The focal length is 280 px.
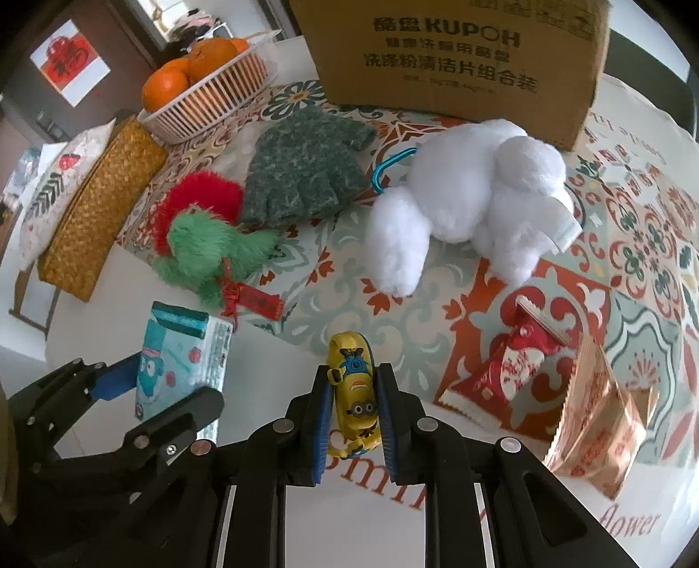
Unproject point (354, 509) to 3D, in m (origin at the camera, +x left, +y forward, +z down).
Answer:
(-0.002, 0.109, 0.118)

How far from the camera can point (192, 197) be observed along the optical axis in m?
0.141

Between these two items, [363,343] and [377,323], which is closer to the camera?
[363,343]

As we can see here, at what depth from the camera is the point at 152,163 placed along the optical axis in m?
0.298

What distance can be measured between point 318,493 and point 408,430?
90 mm

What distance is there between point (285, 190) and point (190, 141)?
0.954 ft

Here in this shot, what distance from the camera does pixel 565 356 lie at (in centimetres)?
11.2

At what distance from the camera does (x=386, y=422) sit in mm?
80

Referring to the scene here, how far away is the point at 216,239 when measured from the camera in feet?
0.477

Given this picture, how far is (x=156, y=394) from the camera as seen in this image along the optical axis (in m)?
0.107

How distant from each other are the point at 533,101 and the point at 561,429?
211 mm

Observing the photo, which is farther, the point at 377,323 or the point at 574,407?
the point at 377,323

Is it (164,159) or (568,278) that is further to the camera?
(164,159)

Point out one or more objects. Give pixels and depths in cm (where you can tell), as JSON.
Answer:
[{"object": "red snack packet", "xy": [519, 365], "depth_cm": 10.2}, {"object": "tissue pack", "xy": [180, 356], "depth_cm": 11.0}, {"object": "yellow minion keychain toy", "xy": [352, 356], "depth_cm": 11.2}, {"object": "copper foil packet", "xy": [603, 414]}, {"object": "patterned mat", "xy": [652, 244]}]

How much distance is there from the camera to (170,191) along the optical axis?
0.151 meters

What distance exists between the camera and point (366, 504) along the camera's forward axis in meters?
0.109

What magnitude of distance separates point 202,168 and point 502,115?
305 millimetres

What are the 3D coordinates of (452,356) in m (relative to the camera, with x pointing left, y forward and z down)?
(-0.053, 0.130, 0.036)
